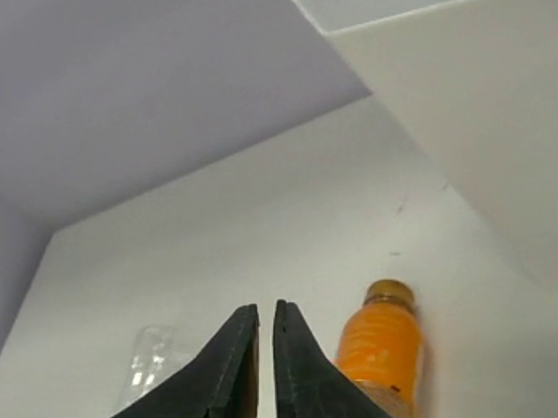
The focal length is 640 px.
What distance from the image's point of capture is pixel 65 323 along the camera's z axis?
33.19 inches

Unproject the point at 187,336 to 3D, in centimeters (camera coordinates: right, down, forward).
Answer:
(-9.6, 13.5, 66.8)

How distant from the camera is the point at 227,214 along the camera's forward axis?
30.00 inches

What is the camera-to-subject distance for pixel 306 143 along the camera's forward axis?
0.753 metres

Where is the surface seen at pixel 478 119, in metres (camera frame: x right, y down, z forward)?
(0.085, -0.038, 0.272)

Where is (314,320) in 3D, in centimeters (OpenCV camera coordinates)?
(3.2, 10.1, 57.2)

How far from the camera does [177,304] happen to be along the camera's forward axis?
71.3cm

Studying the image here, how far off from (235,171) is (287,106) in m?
0.104

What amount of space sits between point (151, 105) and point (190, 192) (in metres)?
0.122

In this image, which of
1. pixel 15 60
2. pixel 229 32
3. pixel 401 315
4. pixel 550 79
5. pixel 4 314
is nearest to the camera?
pixel 550 79

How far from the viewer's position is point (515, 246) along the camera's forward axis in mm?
397

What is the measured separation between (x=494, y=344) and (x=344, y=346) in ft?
0.354

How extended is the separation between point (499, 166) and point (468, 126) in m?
0.033

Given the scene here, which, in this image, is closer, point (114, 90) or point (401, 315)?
point (401, 315)

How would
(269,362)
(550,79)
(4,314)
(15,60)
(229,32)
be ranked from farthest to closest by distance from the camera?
1. (4,314)
2. (15,60)
3. (229,32)
4. (269,362)
5. (550,79)

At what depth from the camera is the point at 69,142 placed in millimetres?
908

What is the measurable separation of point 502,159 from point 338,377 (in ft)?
0.732

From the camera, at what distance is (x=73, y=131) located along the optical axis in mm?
888

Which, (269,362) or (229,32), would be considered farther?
(229,32)

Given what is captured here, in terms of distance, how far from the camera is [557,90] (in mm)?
242

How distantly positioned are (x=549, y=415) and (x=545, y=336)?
0.057m

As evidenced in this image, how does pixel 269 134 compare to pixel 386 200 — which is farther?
pixel 269 134

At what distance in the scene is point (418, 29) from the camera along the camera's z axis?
0.237 m
